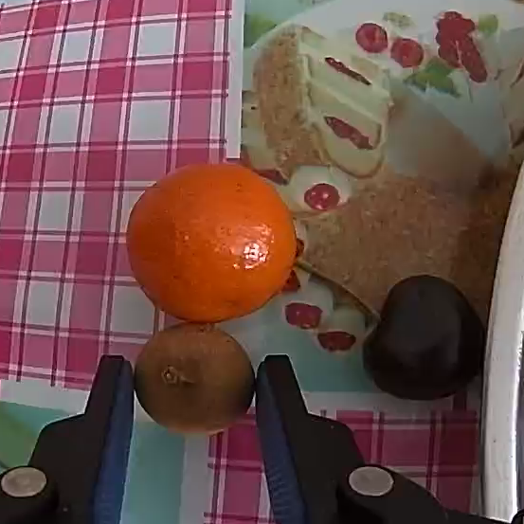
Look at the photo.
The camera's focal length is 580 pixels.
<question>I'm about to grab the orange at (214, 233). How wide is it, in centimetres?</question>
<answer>3.6</answer>
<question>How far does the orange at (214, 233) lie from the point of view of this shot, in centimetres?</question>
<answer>11.9</answer>
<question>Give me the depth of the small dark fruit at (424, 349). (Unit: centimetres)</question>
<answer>11.5</answer>
